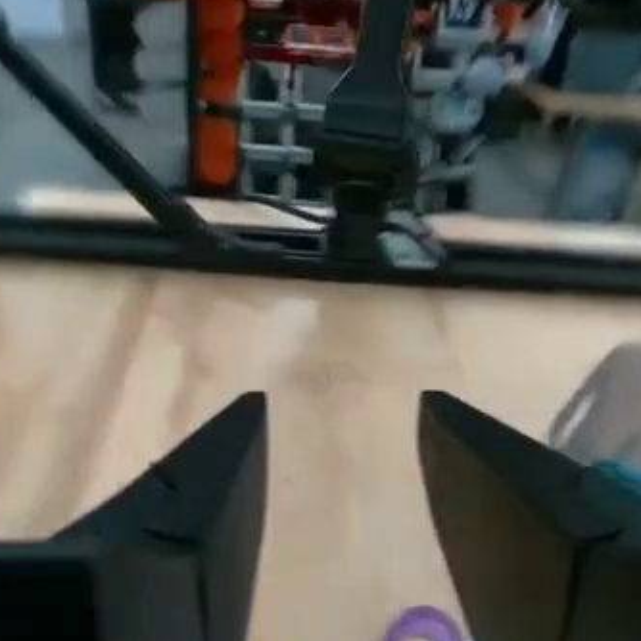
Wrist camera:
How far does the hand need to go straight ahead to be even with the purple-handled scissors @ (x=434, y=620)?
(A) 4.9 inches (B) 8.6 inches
A
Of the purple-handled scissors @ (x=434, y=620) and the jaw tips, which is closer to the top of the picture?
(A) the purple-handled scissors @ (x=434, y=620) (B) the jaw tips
B
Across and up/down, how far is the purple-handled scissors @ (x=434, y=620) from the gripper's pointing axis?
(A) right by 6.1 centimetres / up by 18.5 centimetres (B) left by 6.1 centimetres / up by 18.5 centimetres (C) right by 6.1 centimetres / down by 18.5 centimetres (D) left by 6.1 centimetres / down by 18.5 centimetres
C
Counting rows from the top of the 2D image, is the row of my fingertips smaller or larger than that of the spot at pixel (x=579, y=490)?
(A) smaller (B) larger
A
